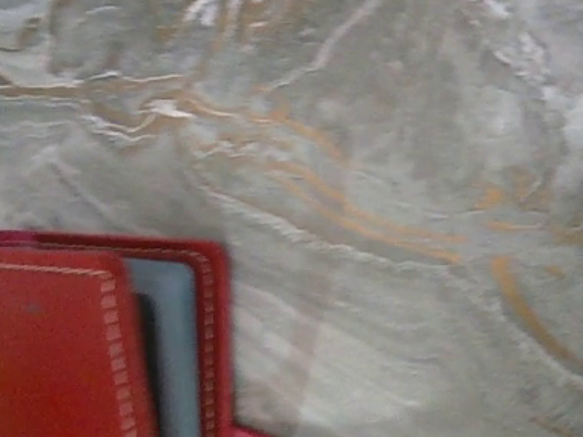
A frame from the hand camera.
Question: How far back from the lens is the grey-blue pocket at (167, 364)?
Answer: 0.121 meters

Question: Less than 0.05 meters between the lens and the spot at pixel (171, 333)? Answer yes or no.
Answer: no

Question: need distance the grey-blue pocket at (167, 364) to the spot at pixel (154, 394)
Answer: 0.007 meters

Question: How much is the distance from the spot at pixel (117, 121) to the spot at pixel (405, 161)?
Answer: 0.071 meters

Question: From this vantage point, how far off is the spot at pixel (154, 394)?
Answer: 0.122 meters

